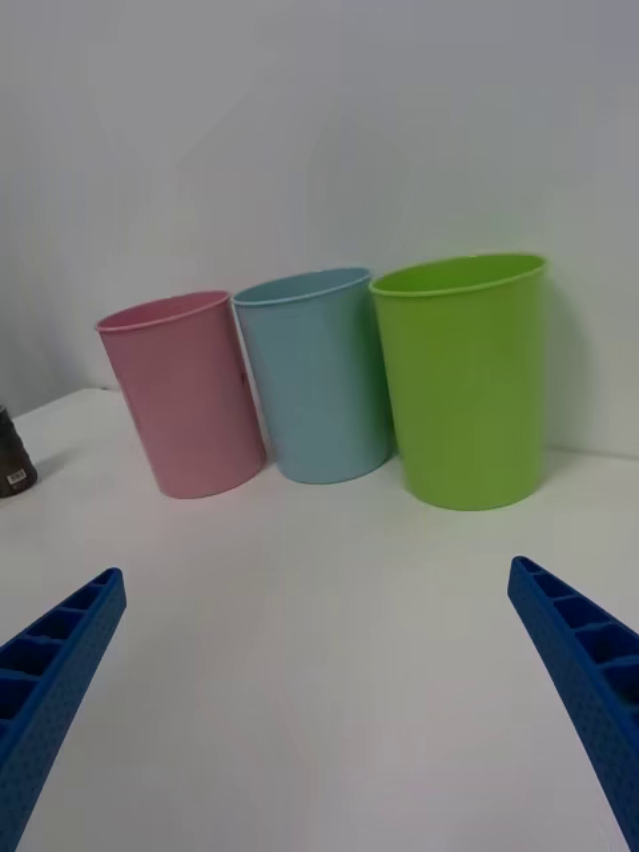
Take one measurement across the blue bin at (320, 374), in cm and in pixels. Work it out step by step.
True size ≈ 25.4 cm
Edge pixels: (300, 275), (331, 484)
Size in the image = √((331 - 300)² + (484 - 275)²) = 211 px
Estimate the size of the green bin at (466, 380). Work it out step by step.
True size ≈ 25.3 cm
Edge pixels: (457, 257), (457, 510)
Size in the image = 510 - 257 = 253 px
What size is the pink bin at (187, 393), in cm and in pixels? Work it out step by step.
True size ≈ 27.3 cm
Edge pixels: (160, 300), (206, 496)
Size in the image = √((206 - 160)² + (496 - 300)²) = 201 px
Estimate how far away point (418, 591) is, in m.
0.432
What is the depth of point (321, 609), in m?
0.440
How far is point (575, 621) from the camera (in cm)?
12.4
